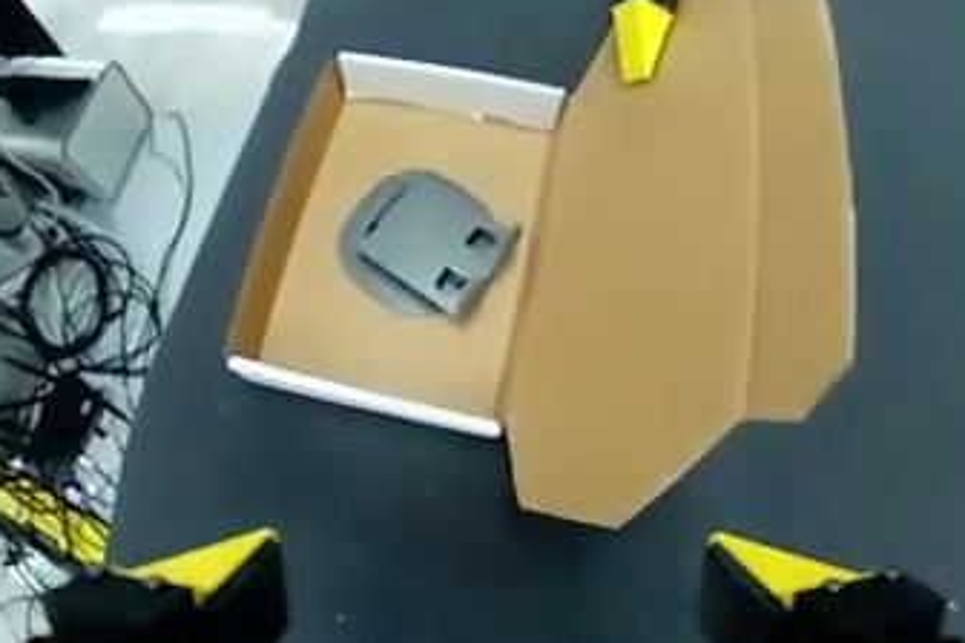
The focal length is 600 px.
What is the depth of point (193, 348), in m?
0.327
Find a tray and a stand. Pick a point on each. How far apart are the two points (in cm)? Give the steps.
Tray: at (282, 225), depth ~ 32.6 cm
Stand: at (426, 233), depth ~ 32.8 cm
Difference across the image ~ 8.3 cm
Depth difference = 32.8 - 32.6 = 0.2 cm
Total distance = sqrt(difference across the image**2 + depth difference**2) = sqrt(8.3**2 + 0.2**2) = 8.3 cm
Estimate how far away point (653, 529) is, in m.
0.311
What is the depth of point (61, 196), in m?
0.979
